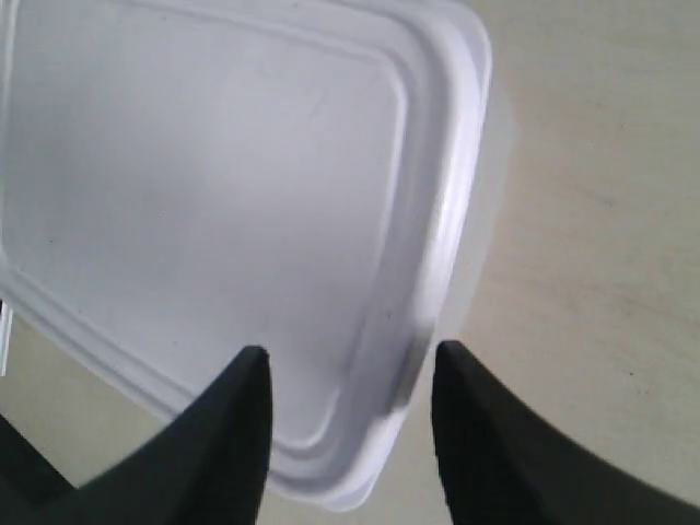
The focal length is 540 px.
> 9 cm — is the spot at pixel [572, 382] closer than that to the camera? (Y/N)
N
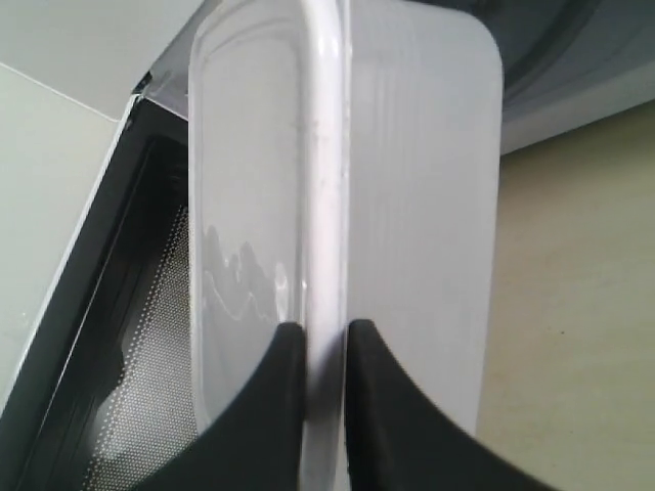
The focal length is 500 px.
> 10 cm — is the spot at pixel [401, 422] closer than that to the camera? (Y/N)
Y
